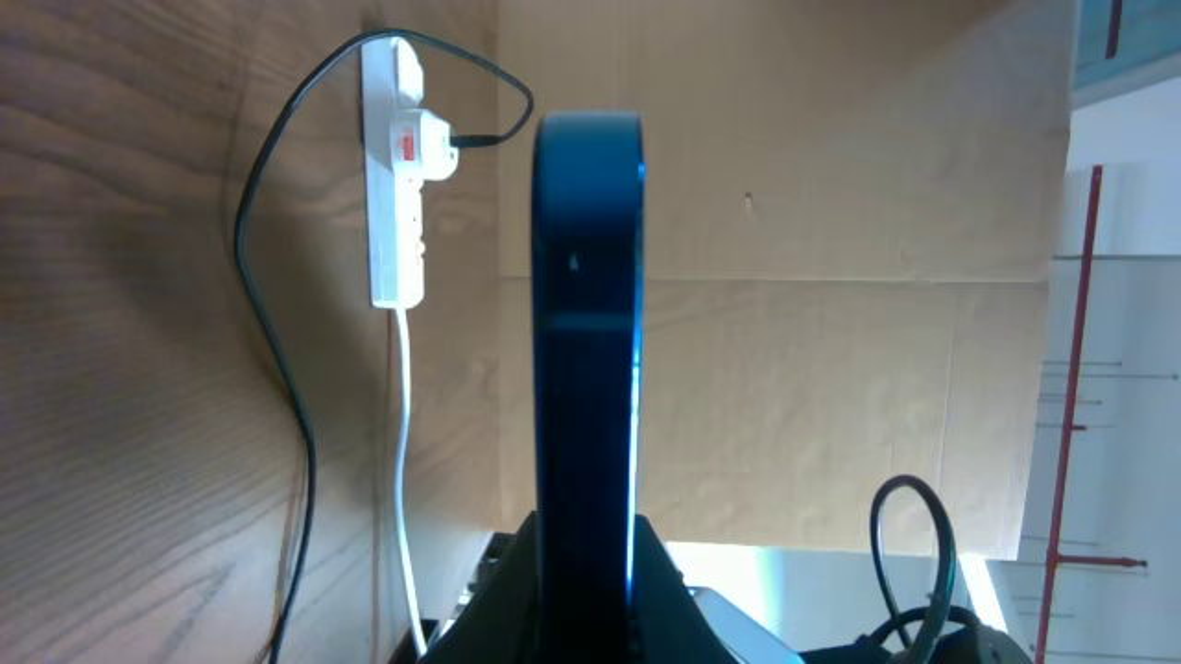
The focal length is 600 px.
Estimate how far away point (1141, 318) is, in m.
3.162
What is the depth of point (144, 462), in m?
0.257
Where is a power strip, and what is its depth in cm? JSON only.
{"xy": [412, 155], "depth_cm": 44.0}
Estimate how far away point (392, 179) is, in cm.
46.0
